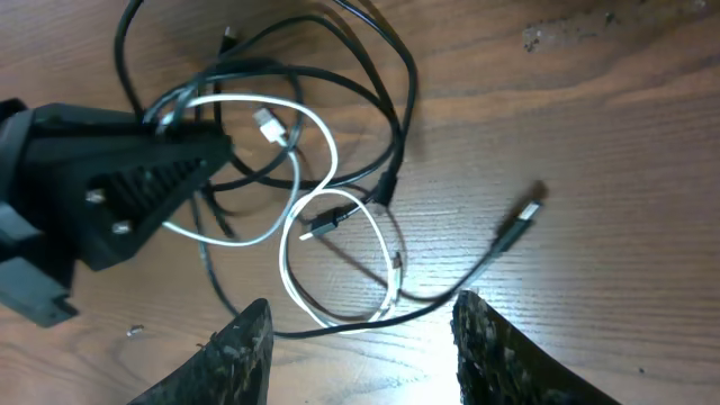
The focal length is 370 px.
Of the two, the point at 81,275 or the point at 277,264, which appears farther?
the point at 81,275

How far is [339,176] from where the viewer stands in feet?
0.896

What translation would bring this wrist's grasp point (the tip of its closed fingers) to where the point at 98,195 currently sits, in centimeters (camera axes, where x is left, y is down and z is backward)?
(11.1, -3.7, -6.1)

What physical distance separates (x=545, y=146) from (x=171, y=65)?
30.5 centimetres

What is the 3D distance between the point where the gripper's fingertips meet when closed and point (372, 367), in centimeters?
22.3

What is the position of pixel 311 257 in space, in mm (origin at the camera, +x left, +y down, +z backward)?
(37, 46, -297)

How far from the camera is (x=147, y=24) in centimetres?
31.9

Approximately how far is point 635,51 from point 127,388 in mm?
590

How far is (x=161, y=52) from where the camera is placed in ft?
1.047

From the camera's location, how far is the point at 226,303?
34.7 centimetres

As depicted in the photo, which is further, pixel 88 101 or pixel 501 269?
pixel 88 101

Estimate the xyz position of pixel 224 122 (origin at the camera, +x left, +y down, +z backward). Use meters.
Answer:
(0.111, -0.066, -0.306)

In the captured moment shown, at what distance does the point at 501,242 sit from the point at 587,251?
0.049 metres

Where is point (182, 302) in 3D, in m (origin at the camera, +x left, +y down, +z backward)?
(0.178, 0.104, -0.372)

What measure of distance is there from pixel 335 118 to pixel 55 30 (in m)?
0.333

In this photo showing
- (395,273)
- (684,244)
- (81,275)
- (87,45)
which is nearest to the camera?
(684,244)

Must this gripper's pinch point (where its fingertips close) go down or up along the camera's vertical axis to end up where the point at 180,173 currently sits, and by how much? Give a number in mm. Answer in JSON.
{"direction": "up", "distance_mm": 48}

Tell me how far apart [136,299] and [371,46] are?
36.9cm

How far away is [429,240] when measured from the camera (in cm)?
25.4

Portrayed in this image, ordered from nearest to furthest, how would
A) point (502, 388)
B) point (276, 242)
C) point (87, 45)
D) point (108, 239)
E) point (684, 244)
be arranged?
point (502, 388) < point (108, 239) < point (684, 244) < point (276, 242) < point (87, 45)

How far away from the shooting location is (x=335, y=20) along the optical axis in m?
0.251

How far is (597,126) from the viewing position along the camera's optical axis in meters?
0.202

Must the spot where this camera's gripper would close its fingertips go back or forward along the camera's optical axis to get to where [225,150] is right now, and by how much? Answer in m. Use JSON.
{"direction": "forward", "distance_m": 0.090}

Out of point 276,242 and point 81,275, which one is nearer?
point 276,242

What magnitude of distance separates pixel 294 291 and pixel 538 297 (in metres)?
0.187

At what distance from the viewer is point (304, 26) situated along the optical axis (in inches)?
10.27

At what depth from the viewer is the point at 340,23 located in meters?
0.250
